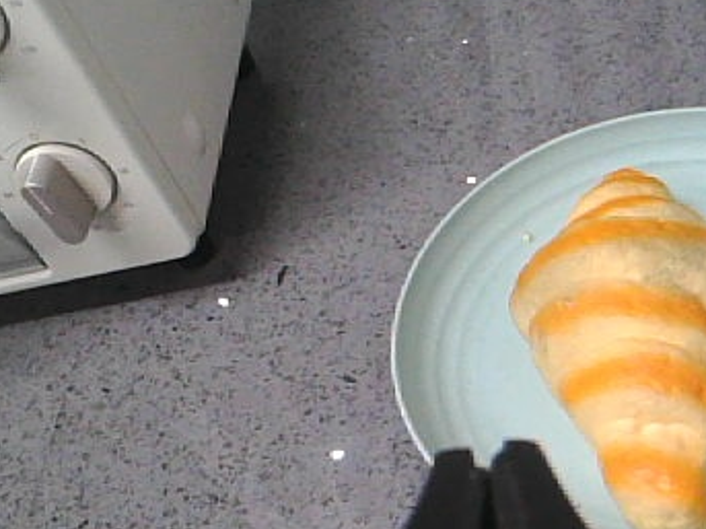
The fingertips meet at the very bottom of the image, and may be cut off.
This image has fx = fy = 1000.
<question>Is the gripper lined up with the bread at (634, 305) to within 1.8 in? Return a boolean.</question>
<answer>false</answer>
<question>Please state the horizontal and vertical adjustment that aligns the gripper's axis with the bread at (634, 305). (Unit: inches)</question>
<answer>right by 1.9 in, down by 2.3 in</answer>
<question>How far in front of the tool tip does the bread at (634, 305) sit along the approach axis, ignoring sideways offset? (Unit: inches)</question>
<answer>approximately 7.7 in</answer>
